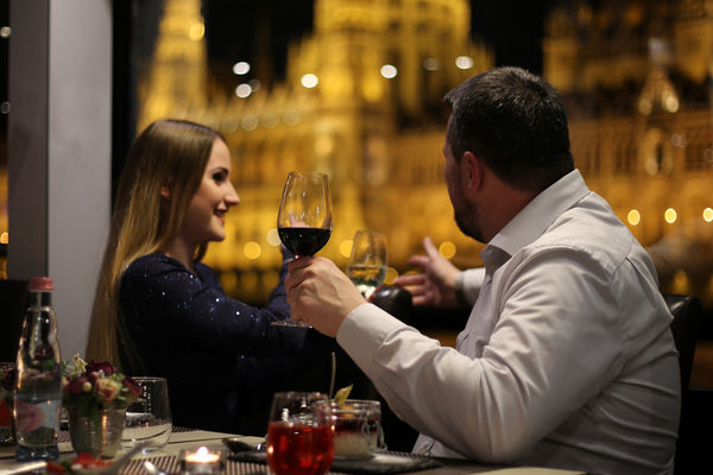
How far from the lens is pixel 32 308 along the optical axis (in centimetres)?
140

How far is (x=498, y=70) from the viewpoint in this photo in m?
1.70

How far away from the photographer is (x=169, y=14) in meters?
3.74

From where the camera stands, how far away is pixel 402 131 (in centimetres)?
307

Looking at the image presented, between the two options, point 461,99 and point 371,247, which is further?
point 371,247

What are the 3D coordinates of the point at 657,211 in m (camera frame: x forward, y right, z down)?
(2.50, 0.82, -0.07)

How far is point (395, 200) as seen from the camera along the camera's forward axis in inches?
121

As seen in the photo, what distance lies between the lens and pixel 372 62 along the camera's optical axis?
314 centimetres

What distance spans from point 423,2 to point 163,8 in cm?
127

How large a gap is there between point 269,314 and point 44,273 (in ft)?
4.58

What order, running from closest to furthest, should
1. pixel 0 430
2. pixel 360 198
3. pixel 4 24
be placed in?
pixel 0 430, pixel 360 198, pixel 4 24

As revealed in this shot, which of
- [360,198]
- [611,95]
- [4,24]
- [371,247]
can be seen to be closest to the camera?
[371,247]

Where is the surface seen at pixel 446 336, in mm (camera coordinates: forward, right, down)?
(2914, 287, 317)

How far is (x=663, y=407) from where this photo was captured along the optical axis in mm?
1573

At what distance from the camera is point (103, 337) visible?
235cm

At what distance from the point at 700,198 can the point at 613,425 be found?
1111 millimetres

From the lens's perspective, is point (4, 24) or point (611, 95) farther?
point (4, 24)

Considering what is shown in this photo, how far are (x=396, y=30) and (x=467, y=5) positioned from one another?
0.98 feet

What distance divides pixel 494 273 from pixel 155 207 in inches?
44.5

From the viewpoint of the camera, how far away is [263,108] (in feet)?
11.5

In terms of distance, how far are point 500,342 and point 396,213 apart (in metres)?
1.69

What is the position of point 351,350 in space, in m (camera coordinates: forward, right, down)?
(1.49, -0.01, 0.19)

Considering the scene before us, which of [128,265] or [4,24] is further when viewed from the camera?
[4,24]
